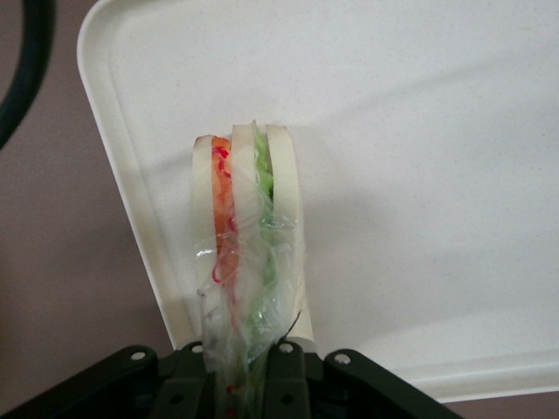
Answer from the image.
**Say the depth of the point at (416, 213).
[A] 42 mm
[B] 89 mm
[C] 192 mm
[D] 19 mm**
[C] 192 mm

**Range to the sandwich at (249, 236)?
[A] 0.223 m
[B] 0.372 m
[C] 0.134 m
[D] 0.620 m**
[C] 0.134 m

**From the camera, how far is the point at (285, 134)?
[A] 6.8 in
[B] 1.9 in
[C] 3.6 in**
[A] 6.8 in

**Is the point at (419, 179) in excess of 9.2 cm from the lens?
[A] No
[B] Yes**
[B] Yes

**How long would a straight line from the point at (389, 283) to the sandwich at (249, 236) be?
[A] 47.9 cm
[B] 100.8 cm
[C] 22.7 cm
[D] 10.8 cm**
[D] 10.8 cm

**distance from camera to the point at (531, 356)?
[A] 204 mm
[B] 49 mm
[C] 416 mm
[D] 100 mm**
[A] 204 mm

